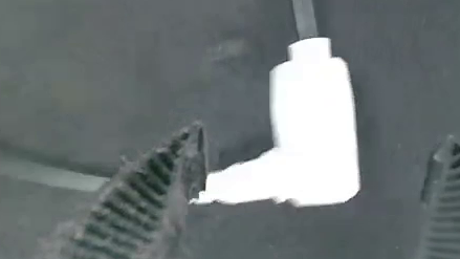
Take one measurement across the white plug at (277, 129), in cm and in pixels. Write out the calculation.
Actual size ~ 5.2 cm
Endpoints: (277, 65), (277, 201)
Size in the image = 201 - 65 = 136 px
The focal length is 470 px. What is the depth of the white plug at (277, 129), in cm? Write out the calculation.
Distance from the camera = focal length * actual size / size in the image = 470 * 5.2 / 136 = 18.0 cm
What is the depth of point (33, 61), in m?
0.168
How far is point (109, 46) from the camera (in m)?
0.172
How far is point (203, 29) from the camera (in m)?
0.176
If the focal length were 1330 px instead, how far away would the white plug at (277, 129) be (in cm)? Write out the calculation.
Distance from the camera = focal length * actual size / size in the image = 1330 * 5.2 / 136 = 50.9 cm
